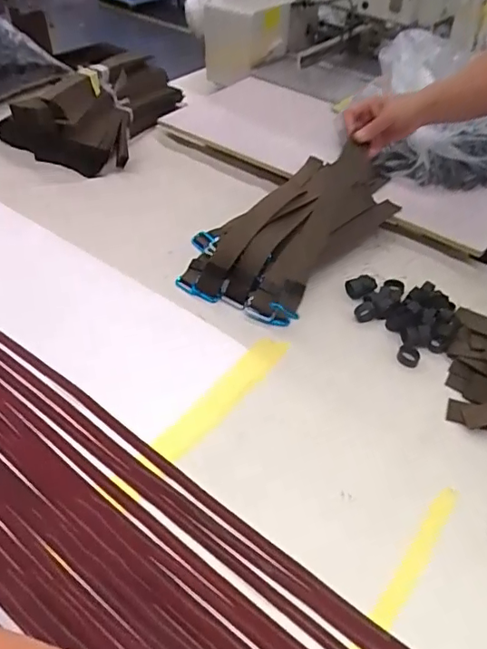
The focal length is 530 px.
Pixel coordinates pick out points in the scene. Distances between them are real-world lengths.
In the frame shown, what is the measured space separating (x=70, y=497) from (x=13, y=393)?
0.18m

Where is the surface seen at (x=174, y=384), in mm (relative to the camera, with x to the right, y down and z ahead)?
(-145, 127, 1117)

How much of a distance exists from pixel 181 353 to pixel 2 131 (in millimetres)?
667

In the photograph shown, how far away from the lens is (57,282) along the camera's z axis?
1.07 m

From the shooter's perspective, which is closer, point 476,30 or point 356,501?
point 356,501

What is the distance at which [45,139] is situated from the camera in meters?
1.17

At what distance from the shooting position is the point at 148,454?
69.8cm

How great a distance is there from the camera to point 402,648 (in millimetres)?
544

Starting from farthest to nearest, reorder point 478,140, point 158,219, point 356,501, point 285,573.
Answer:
point 158,219
point 478,140
point 356,501
point 285,573

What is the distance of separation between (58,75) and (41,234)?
586 millimetres

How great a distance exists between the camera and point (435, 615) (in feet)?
1.85

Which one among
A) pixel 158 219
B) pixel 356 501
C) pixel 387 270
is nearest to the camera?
pixel 356 501

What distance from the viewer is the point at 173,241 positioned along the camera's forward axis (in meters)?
1.21

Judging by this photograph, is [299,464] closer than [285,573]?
No

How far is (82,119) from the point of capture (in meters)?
1.18

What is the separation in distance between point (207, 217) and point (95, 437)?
616 millimetres

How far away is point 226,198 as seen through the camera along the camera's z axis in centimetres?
118.0

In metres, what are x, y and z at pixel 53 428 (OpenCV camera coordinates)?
(-0.258, 0.141, 0.722)

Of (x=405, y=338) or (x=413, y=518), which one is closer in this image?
(x=413, y=518)

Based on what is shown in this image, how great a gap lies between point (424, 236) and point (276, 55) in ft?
2.68

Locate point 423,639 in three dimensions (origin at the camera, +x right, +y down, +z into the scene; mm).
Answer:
(190, 332, 548)

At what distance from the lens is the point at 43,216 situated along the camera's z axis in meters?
1.17

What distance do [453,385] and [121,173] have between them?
2.673ft
